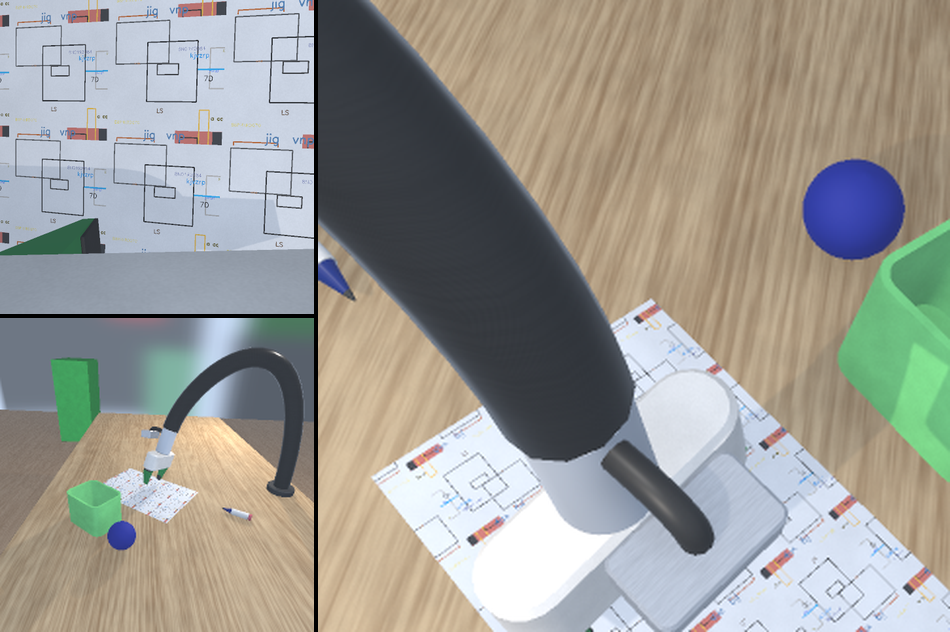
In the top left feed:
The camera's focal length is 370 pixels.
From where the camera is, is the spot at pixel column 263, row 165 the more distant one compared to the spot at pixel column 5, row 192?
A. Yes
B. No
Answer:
B
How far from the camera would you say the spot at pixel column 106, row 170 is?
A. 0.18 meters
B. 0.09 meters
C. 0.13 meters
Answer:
A
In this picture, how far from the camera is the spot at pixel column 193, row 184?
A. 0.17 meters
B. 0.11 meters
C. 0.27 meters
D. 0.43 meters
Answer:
A
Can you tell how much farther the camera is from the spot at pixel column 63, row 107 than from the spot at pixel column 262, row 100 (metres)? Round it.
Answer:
0.04 meters.
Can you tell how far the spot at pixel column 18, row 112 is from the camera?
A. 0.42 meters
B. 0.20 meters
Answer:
B
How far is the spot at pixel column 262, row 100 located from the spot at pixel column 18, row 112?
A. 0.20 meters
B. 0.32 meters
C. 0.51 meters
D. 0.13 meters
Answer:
D
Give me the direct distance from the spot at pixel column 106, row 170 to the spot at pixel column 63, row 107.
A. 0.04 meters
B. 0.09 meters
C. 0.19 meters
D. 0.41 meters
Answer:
A
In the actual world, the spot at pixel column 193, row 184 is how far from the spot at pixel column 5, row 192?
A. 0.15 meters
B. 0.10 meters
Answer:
B
